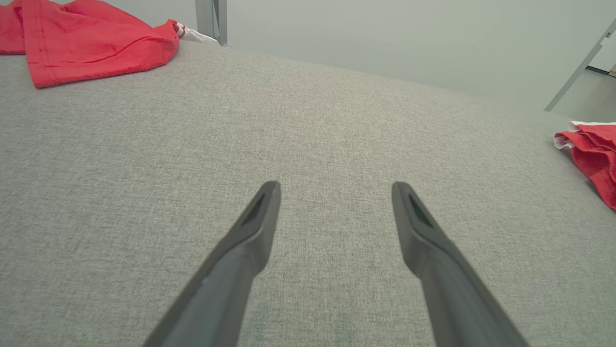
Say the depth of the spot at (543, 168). It's 28.7 cm away.
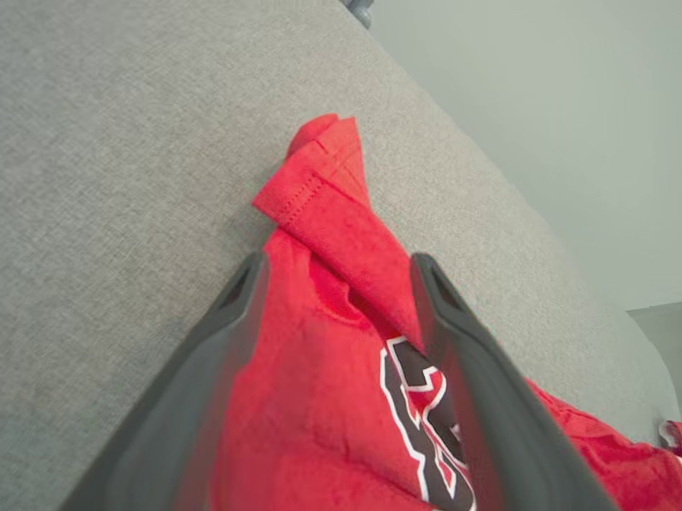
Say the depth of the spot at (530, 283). It's 29.9 cm away.
